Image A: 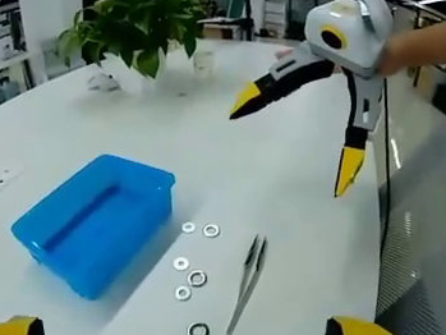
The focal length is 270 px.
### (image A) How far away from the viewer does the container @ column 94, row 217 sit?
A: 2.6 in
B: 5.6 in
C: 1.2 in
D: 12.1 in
D

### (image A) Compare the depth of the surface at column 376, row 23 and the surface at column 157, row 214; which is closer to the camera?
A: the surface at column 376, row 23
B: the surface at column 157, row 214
A

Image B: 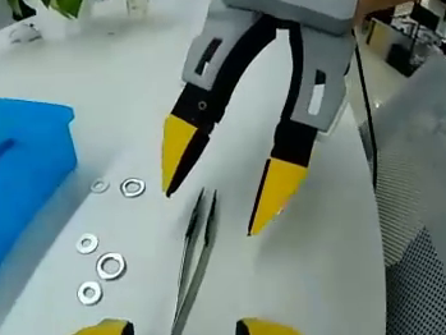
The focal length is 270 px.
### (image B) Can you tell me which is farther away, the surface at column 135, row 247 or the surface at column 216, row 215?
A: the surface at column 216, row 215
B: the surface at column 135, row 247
A

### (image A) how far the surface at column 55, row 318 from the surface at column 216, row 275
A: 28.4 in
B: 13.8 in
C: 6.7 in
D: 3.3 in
C

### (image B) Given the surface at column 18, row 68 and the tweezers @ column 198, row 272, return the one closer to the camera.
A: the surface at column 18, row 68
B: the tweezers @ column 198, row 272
B

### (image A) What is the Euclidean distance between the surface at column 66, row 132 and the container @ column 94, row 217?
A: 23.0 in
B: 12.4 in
B

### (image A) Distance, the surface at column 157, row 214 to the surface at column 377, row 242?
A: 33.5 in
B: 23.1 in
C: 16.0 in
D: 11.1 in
D

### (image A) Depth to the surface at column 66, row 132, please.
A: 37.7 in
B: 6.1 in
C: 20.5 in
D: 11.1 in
C

